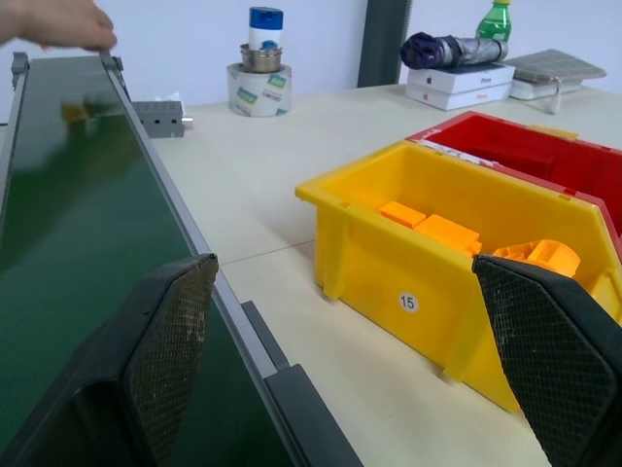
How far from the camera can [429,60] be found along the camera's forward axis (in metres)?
0.595

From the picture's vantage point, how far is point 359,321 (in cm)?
23.9

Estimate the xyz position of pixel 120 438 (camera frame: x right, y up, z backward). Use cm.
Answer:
(-3.0, -3.2, -5.9)

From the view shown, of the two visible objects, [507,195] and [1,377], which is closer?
[1,377]

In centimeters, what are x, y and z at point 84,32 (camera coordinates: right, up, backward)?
(-21.2, 18.9, -35.0)

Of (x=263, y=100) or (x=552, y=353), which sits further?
(x=263, y=100)

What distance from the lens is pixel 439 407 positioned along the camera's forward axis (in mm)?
190

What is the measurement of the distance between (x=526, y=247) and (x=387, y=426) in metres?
0.146

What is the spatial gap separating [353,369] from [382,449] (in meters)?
0.044

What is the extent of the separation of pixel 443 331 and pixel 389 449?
64 millimetres

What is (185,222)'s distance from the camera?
0.607 ft

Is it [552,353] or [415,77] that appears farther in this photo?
[415,77]

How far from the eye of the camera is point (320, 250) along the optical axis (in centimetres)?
24.2

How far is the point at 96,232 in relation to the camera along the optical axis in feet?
0.564

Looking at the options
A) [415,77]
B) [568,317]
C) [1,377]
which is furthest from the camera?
[415,77]

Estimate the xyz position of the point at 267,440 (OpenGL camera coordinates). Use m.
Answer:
(-0.012, -0.054, -0.101)

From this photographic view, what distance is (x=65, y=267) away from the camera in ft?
0.494

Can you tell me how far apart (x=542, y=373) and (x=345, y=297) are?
0.580 feet

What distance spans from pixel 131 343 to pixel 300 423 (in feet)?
0.198

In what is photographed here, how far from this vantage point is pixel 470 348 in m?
0.190

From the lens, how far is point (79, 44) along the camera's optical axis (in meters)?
0.351

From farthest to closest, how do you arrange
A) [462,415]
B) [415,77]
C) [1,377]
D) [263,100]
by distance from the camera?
[415,77] → [263,100] → [462,415] → [1,377]

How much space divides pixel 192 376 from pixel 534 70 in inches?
31.11
